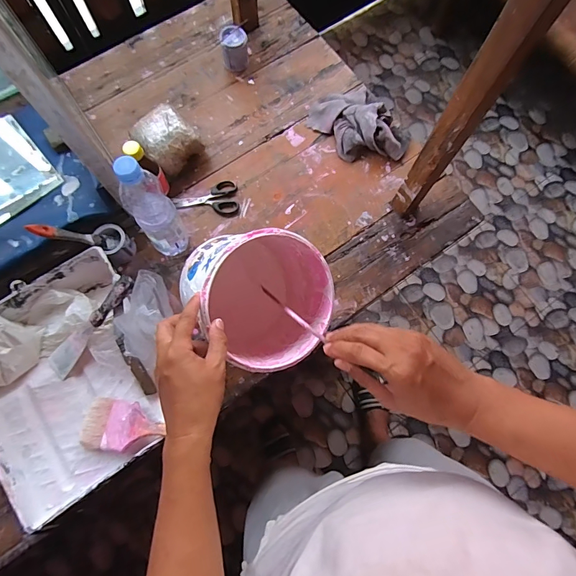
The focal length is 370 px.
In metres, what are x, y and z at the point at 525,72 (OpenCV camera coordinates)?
(1.021, -0.928, 1.588)

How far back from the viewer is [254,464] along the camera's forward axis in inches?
50.37

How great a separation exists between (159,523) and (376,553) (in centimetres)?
20.6

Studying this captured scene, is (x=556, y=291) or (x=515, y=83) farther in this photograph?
(x=515, y=83)

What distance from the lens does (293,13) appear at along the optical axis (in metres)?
0.859

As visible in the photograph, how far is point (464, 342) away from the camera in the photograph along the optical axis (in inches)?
55.11

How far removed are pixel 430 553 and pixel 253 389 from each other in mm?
1094

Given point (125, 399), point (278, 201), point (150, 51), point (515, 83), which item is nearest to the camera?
point (125, 399)

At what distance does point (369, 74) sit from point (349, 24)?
0.300m

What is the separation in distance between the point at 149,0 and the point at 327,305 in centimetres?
124.2

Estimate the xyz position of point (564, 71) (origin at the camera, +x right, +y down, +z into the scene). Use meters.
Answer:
(1.110, -0.870, 1.481)

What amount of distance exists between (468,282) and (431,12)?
4.286 ft

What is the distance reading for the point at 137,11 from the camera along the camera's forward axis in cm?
117.2

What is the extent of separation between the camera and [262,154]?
763 millimetres

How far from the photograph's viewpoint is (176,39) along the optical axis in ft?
2.745

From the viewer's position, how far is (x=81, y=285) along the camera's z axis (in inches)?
26.31

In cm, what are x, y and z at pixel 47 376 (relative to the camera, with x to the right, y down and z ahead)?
(-40.6, 15.0, 62.3)

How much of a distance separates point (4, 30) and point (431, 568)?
1.893ft

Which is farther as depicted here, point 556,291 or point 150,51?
point 556,291

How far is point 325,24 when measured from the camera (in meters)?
1.559

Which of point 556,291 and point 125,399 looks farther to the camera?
point 556,291

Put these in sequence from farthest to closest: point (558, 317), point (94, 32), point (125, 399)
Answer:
point (558, 317), point (94, 32), point (125, 399)

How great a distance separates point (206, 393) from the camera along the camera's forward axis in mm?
378
